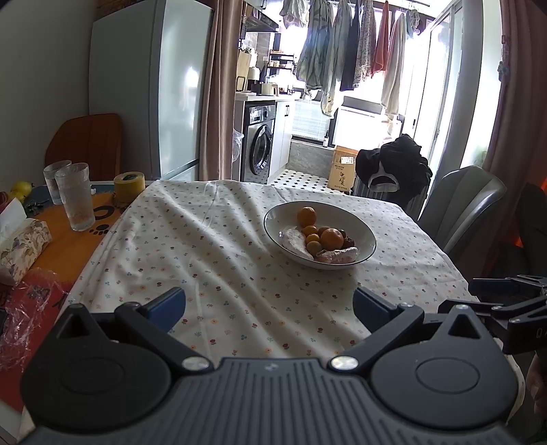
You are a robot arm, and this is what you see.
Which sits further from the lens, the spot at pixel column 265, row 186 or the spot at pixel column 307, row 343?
spot at pixel column 265, row 186
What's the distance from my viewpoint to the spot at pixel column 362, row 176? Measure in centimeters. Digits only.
133.0
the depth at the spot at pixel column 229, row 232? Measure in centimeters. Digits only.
46.7
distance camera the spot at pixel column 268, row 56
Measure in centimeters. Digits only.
244.9
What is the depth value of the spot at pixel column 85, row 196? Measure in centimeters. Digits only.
39.4
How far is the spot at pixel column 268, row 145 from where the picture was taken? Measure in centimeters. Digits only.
214.9
